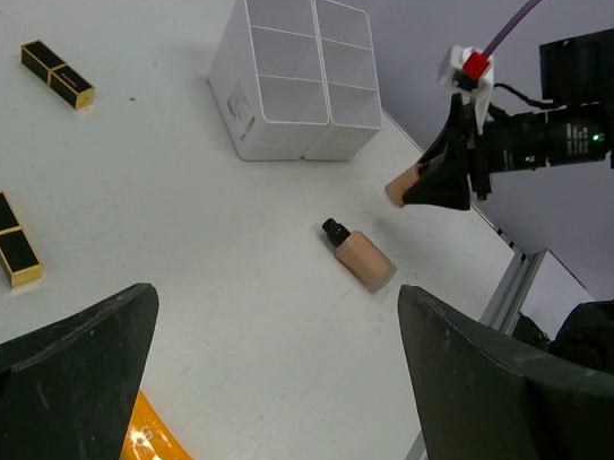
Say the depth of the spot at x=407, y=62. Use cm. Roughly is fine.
About 77cm
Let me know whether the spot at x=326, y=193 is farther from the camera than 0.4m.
Yes
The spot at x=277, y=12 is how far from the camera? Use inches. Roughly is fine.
About 21in
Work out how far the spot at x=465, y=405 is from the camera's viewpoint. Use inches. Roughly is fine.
About 4in
